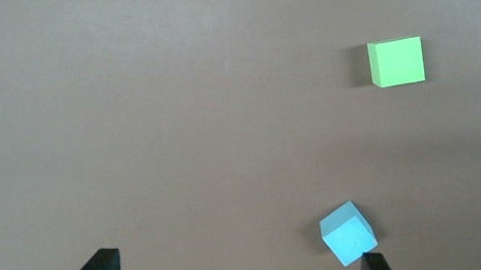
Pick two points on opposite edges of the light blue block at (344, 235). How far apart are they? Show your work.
Physical span ≈ 6.6 cm
Opposite edges: (330, 247), (365, 220)
Apparent span = √((365 − 330)² + (247 − 220)²) = 44 px
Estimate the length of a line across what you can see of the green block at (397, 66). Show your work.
Physical span ≈ 5.9 cm
Opposite edges: (393, 41), (400, 83)
Apparent span = √((400 − 393)² + (83 − 41)²) = 43 px
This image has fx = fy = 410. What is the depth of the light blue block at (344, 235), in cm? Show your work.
Depth = focal length × physical span ÷ apparent span = 410 × 6.6 ÷ 44 = 61.5 cm
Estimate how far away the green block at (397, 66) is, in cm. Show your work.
Depth = focal length × physical span ÷ apparent span = 410 × 5.9 ÷ 43 = 56.3 cm
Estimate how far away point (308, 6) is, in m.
0.604
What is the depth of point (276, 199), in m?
0.664
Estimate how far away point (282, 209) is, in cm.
66.7
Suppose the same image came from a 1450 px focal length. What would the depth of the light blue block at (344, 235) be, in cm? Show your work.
Depth = focal length × physical span ÷ apparent span = 1450 × 6.6 ÷ 44 = 217.5 cm
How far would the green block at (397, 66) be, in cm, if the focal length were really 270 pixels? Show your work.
Depth = focal length × physical span ÷ apparent span = 270 × 5.9 ÷ 43 = 37.0 cm
